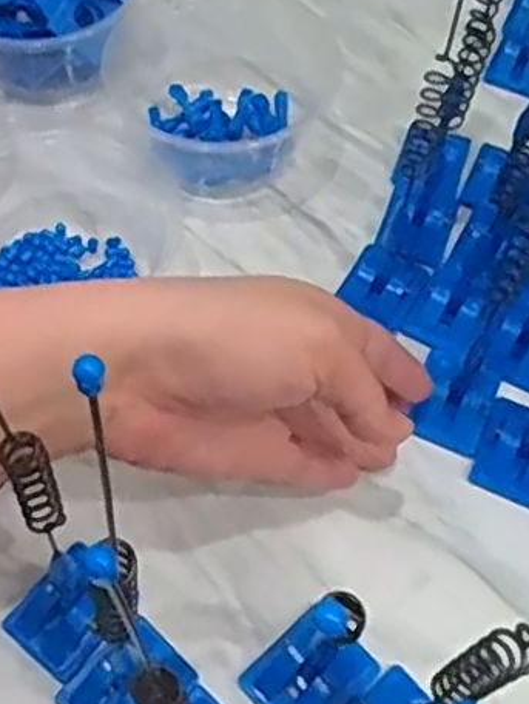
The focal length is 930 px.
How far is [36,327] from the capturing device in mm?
267

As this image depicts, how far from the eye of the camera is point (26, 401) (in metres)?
0.262

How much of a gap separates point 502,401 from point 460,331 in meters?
0.037

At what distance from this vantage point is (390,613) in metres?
0.380

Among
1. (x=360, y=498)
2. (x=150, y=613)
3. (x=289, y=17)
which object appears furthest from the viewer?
(x=289, y=17)

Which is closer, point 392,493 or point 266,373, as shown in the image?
point 266,373

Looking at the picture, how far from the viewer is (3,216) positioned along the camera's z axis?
46.4 centimetres

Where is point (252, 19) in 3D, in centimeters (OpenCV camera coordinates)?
(-0.7, -18.1, 49.2)

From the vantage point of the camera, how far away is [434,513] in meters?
0.402

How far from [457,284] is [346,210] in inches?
3.01

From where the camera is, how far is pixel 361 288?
1.460ft

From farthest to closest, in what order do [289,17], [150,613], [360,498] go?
[289,17] > [360,498] > [150,613]

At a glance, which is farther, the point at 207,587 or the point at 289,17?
the point at 289,17

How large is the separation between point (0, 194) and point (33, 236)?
0.041 metres

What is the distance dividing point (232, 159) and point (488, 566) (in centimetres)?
23.0

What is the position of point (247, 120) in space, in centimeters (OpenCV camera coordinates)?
(-0.9, -12.4, 48.7)

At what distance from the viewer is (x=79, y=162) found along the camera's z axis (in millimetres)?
478

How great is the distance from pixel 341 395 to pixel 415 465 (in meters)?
0.122

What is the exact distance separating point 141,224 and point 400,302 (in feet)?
0.443

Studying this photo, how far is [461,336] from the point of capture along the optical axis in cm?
43.5

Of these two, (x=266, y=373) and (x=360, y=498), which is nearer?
(x=266, y=373)

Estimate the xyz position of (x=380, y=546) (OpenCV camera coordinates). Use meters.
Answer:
(0.047, 0.080, 0.392)

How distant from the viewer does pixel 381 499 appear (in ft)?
1.316
